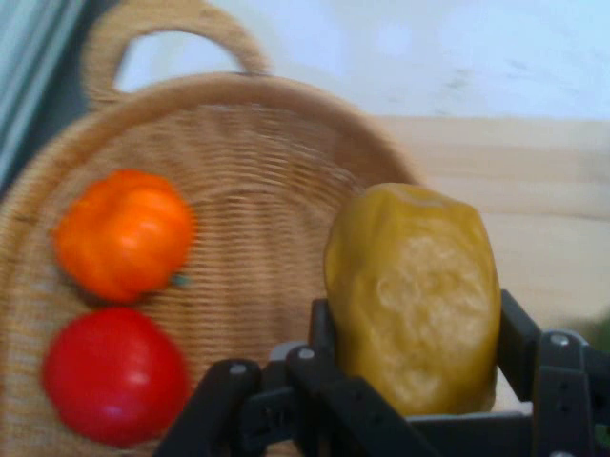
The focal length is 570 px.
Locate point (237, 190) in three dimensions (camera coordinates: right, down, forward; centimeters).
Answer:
(-4.4, -2.4, 37.1)

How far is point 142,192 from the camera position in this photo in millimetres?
324

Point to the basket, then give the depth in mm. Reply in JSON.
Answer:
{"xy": [247, 228], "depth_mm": 367}

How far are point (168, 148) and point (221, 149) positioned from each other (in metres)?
0.033

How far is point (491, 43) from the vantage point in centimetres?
41.2

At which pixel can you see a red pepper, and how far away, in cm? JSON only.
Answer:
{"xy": [115, 375], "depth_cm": 29.4}

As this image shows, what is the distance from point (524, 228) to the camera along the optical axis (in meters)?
0.356

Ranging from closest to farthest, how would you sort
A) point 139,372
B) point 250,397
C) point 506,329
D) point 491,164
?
point 250,397 < point 506,329 < point 139,372 < point 491,164

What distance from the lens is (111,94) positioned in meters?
0.333

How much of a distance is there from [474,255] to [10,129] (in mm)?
431

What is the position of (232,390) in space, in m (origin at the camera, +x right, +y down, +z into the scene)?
(-0.016, 0.035, 0.123)

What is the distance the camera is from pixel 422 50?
0.415m

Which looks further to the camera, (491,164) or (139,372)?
(491,164)

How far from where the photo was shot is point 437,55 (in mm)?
413

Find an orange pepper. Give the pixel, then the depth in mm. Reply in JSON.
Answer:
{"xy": [125, 234], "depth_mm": 311}

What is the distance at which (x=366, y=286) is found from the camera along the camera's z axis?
0.508 feet

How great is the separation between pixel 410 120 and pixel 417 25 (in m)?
0.082

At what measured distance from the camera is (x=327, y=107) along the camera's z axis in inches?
13.04

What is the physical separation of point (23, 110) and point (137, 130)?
18.6 cm

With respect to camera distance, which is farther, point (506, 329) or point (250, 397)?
point (506, 329)

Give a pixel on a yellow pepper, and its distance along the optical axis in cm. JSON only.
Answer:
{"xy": [416, 291], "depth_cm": 15.3}
